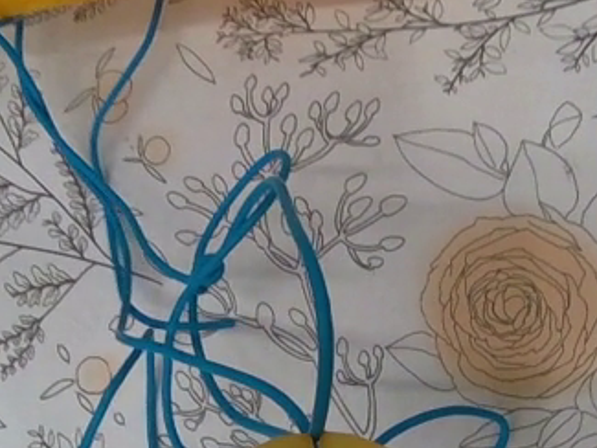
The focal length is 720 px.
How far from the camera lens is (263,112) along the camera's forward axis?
0.167m

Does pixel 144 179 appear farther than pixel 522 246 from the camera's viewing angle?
Yes

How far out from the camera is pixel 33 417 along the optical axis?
0.171m

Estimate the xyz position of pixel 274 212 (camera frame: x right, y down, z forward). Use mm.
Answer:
(-5, -3, 164)

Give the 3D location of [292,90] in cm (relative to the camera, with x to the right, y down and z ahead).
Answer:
(-0.1, -3.1, 16.6)

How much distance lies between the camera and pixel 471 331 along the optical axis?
0.152 meters

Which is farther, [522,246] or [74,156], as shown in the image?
[74,156]

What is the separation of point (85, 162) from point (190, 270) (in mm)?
38

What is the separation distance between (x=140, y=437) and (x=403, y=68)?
0.338ft

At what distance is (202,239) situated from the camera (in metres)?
0.167

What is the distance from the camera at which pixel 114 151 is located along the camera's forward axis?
175mm

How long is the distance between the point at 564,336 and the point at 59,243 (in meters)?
0.118

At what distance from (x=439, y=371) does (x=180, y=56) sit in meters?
0.095

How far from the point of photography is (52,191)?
0.581 feet

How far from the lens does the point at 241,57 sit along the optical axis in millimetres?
170

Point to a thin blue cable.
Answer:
(199,270)

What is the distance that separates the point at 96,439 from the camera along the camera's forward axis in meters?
0.167
